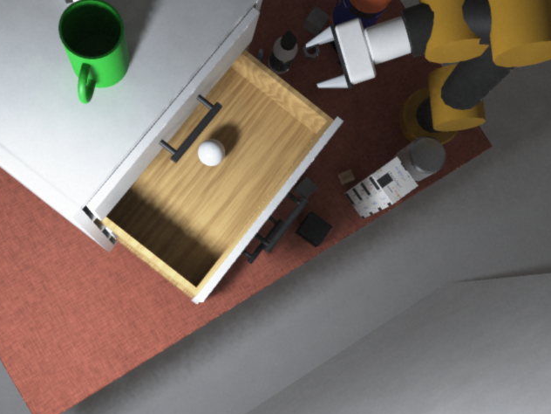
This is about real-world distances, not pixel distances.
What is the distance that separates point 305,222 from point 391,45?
433mm

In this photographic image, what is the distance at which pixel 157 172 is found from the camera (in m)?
1.079

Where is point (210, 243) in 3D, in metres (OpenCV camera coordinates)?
(-0.104, 0.058, 1.075)

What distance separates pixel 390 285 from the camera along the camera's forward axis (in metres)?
2.093

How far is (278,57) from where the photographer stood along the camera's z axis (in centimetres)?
132.8

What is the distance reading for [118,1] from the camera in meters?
0.867

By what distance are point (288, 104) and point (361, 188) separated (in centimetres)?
26.8

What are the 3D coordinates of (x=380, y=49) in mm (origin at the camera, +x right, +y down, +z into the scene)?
(155, -232, 1007)

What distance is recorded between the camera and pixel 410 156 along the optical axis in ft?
4.296

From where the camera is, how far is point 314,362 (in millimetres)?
2022

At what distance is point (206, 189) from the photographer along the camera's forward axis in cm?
108.7

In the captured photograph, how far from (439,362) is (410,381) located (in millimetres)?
73

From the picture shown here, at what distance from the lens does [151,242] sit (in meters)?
1.061

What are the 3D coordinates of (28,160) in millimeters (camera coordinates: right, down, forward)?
(-303, -57, 820)

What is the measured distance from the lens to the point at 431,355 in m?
1.450
